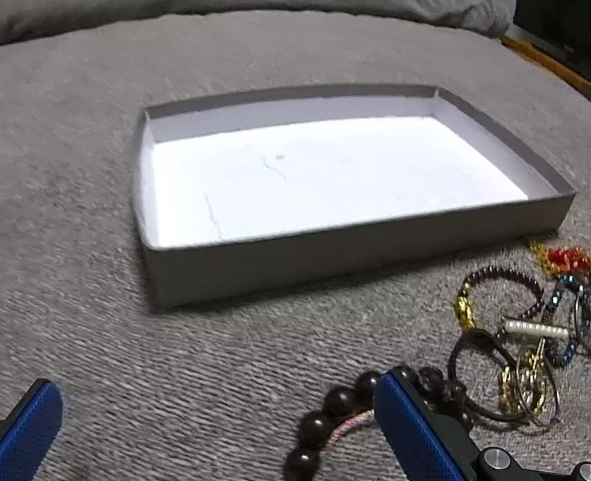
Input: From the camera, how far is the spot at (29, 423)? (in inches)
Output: 2.8 inches
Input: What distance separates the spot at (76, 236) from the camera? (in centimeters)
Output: 21.3 centimeters
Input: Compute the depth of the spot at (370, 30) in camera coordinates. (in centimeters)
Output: 69.3 centimeters
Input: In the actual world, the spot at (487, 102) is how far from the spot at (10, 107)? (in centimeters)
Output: 61.3 centimeters
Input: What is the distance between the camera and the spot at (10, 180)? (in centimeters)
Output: 25.6 centimeters
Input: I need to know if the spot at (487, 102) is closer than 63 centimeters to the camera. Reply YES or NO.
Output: YES
